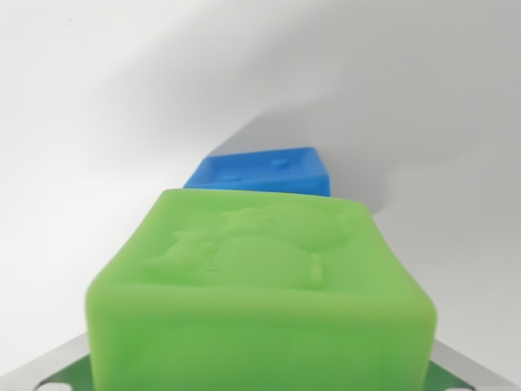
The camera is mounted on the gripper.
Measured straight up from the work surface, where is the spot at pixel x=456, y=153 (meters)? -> 0.000
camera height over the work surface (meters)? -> 0.192
